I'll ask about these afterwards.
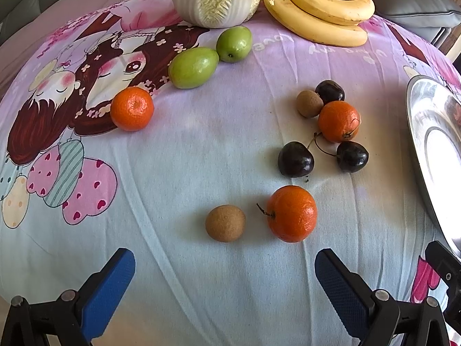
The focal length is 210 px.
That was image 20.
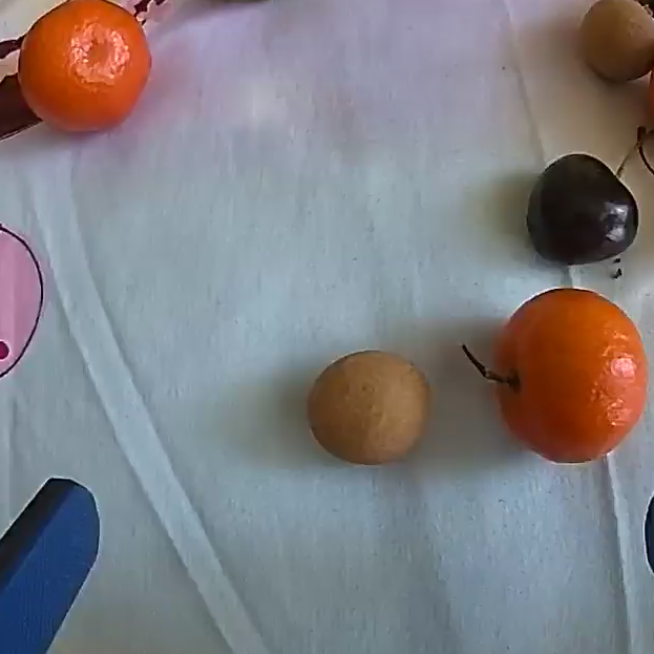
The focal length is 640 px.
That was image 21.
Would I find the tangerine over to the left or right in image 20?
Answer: left
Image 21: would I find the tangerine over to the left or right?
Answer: left
